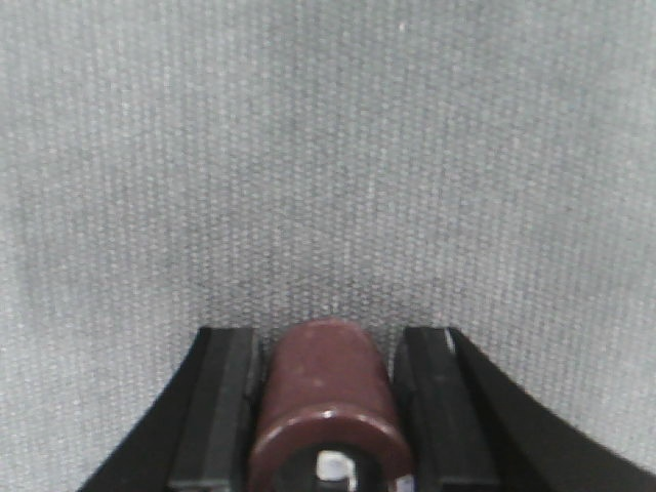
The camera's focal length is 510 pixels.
> Give an estimate of the distance between the brown capacitor @ column 328, row 395 and pixel column 368, row 427. [centimeters] Return JSON.
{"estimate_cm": 0.8}
> Between pixel column 174, row 57 and pixel column 439, row 62, how far is it in centimeters? Return JSON.
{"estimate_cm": 5.7}
> What's the camera's distance to the brown capacitor @ column 328, row 395 in centimeters? Return JSON.
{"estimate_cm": 8.7}
> How far away from the viewer does pixel column 174, row 57 sit in centimeters? Return JSON.
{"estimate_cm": 10.9}
> How far off is pixel column 368, row 427 from whoever took this picture in centimeters? Return JSON.
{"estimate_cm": 8.4}
> Please tell me the depth of pixel column 201, row 316 as seen from the camera. [centimeters] Return JSON.
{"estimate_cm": 12.3}
> So how far away from us is pixel column 257, row 177 in this picture in centimeters? Return JSON.
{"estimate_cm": 11.5}
> Say the depth of pixel column 58, row 475. [centimeters] Return JSON.
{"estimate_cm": 13.2}
